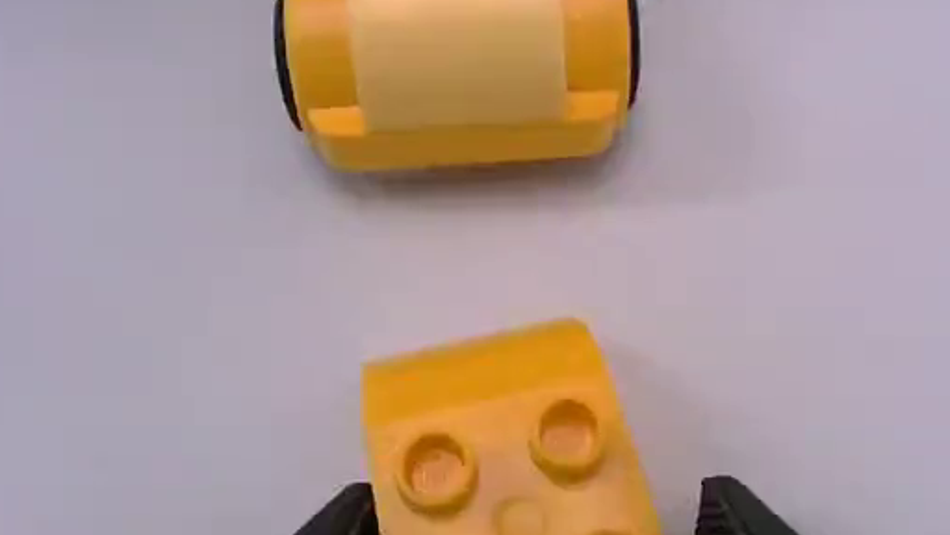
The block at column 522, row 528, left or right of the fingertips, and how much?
left by 3 millimetres
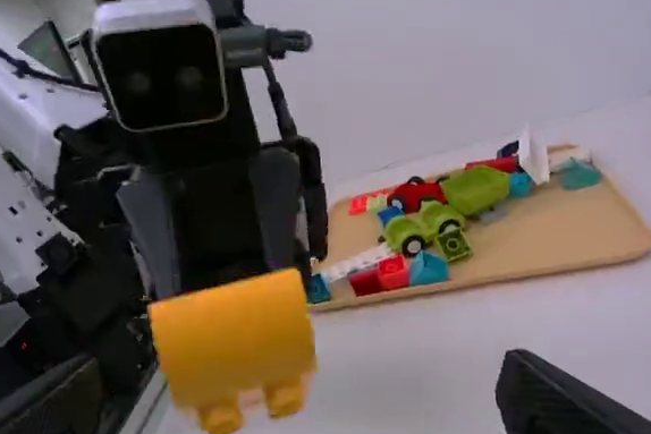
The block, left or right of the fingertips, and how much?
left by 14 millimetres
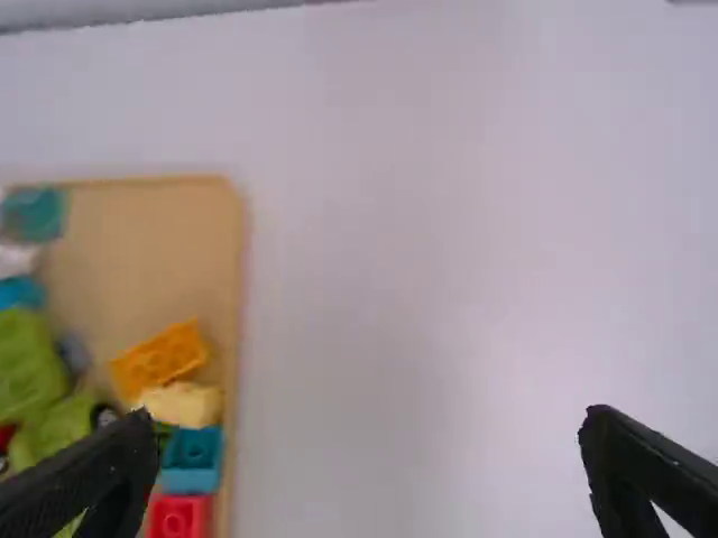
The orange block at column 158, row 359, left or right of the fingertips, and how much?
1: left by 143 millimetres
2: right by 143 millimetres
1
